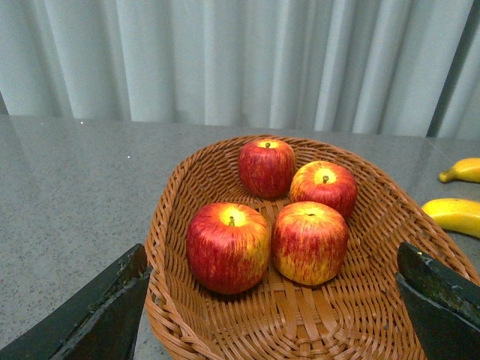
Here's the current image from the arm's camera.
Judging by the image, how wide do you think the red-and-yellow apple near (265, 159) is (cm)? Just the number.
7

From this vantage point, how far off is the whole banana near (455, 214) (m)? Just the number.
0.34

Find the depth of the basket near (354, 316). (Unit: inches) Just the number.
9

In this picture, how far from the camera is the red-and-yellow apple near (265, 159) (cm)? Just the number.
34

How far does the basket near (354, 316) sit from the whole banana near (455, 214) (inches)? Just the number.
8

